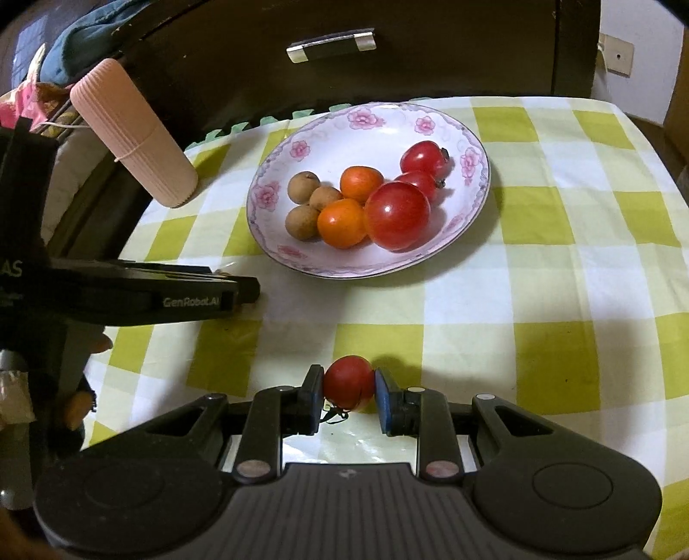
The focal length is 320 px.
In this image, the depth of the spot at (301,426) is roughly 3.8 inches.
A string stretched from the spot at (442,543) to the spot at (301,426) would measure 2.6 inches.
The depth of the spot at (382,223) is 7.4 inches.
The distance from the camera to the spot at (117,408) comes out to 8.6 inches.
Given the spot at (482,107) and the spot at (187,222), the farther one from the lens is the spot at (187,222).
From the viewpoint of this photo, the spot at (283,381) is 7.8 inches away.
